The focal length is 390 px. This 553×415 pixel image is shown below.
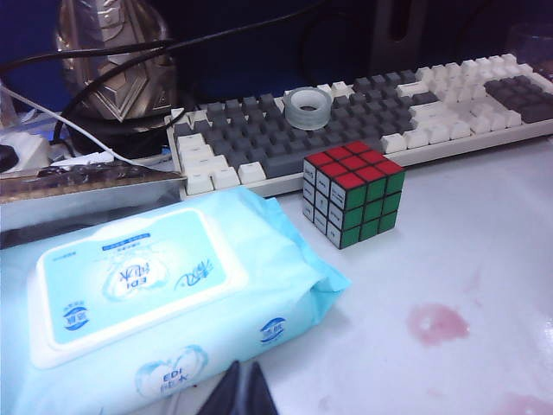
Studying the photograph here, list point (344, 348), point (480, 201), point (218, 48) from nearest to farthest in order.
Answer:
point (344, 348) → point (480, 201) → point (218, 48)

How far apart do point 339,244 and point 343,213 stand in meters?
0.031

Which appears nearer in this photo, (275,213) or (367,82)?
(275,213)

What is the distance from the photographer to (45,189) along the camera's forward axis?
0.264 meters

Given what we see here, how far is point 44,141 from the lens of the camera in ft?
1.344

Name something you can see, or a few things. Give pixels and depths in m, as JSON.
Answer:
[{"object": "wipes packet", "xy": [147, 293], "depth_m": 0.206}]

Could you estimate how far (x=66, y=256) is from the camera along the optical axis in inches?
8.92

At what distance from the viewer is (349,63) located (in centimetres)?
56.0

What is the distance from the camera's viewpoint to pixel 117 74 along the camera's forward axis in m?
0.408

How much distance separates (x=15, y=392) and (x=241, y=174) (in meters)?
0.224

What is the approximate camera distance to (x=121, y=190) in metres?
0.293

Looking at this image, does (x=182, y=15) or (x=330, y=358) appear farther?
(x=182, y=15)

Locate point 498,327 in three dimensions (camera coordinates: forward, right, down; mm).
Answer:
(248, 135, 75)

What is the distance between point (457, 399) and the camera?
21.4 cm

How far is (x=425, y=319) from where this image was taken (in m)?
0.255

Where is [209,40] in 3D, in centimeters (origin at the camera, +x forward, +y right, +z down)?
(42.8, -8.1, -18.3)

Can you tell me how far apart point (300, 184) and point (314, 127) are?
0.218 feet

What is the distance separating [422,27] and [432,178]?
22.1 cm
